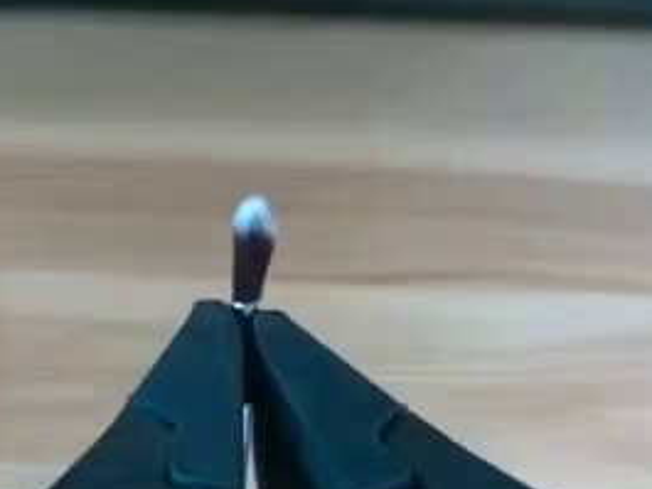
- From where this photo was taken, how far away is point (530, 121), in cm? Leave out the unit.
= 16.6
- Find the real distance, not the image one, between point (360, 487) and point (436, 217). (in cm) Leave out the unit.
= 10.2
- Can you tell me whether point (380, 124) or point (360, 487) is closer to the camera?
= point (360, 487)
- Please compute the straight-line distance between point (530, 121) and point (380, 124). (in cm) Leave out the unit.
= 3.0
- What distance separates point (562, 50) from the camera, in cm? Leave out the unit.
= 16.8
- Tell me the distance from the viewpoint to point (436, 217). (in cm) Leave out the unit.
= 16.3
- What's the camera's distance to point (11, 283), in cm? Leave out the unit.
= 14.9
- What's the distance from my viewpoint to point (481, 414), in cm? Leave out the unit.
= 16.3
